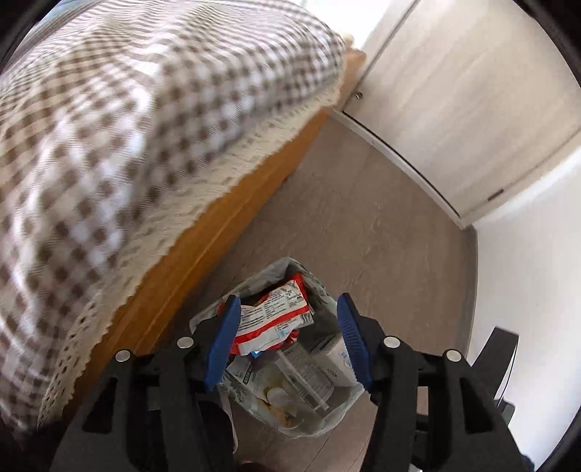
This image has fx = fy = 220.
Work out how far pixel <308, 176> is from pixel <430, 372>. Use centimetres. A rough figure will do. 69
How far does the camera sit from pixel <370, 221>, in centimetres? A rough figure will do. 71
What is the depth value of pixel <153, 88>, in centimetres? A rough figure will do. 7
